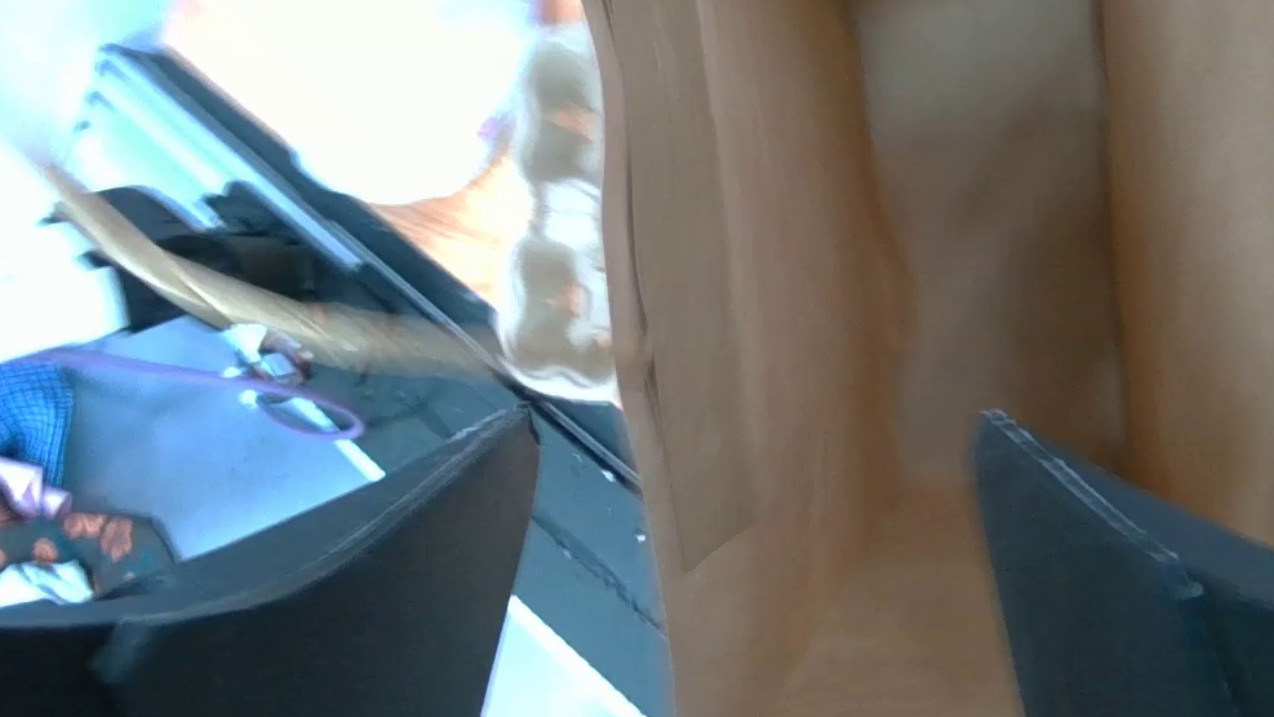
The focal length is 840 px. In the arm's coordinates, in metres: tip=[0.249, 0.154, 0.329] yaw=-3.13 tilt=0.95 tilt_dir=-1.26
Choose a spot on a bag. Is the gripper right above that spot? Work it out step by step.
Bag: at (1071, 128)
Going straight down, the gripper lands at: (981, 365)
Gap right in the picture ~ 0.045 m
Gap up in the picture ~ 0.119 m
Picture right, in the arm's axes = (cos(yaw), sin(yaw)) = (cos(-3.13), sin(-3.13)) = (-1.000, -0.012)
Picture up, in the arm's axes = (-sin(yaw), cos(yaw)) = (0.012, -1.000)
Move = gap right * picture right + gap up * picture up = 0.045 * (-1.000, -0.012) + 0.119 * (0.012, -1.000) = (-0.044, -0.120) m
Target = tip + move = (0.249, 0.154) + (-0.044, -0.120) = (0.205, 0.034) m
Distance to move = sqrt((-0.044)**2 + (-0.120)**2) = 0.128 m
Lined up (within 0.02 m)? 0.128 >= 0.02, so no
